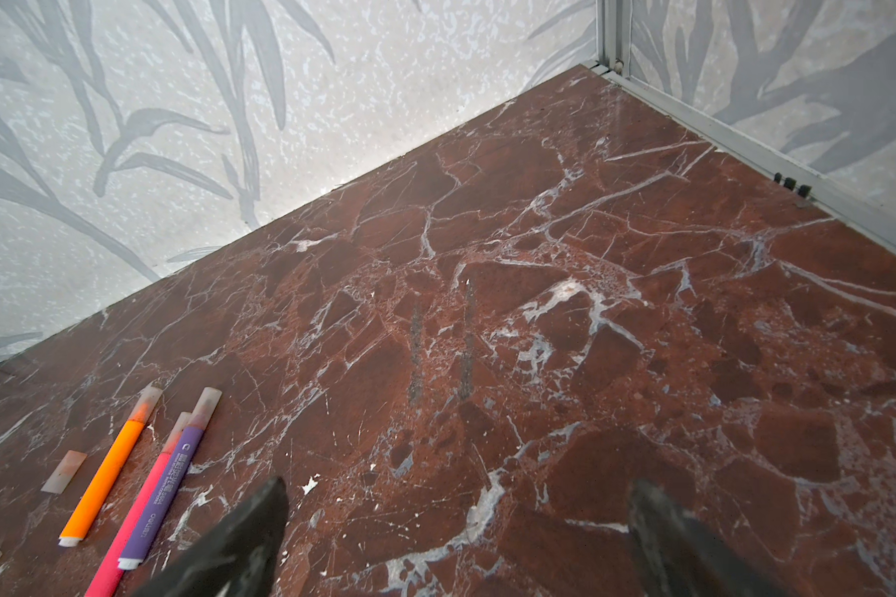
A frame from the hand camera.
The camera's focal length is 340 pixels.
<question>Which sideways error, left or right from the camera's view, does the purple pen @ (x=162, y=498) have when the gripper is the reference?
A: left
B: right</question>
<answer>A: left</answer>
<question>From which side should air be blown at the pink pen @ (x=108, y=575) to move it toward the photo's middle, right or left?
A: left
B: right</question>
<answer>A: left</answer>
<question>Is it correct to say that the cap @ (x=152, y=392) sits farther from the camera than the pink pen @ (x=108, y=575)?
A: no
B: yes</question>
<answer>B: yes</answer>
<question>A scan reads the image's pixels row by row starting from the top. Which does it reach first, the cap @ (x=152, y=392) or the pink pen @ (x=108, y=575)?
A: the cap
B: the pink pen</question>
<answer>A: the cap</answer>
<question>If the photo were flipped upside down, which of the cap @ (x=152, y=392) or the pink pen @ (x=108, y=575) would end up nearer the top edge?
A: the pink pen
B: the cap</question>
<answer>A: the pink pen</answer>
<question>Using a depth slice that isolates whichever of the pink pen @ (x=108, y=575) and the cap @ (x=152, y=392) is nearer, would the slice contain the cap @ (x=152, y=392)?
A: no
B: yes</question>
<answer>A: no</answer>
